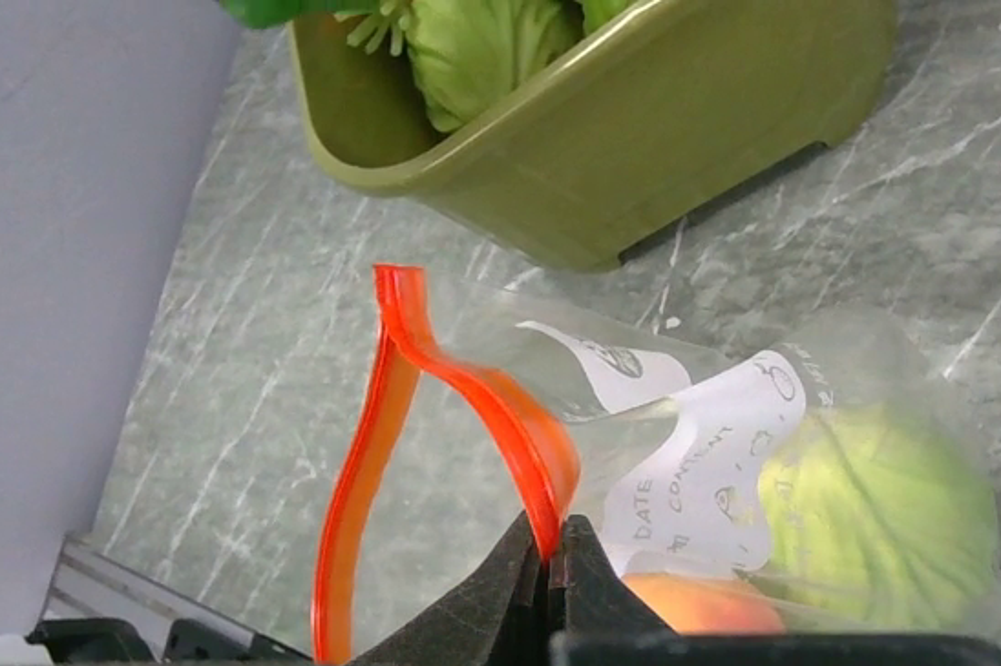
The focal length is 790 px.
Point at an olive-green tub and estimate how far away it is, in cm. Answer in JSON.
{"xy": [707, 86], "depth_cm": 32.9}
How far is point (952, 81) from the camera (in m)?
0.39
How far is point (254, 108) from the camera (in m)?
0.70
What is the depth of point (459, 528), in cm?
48.9
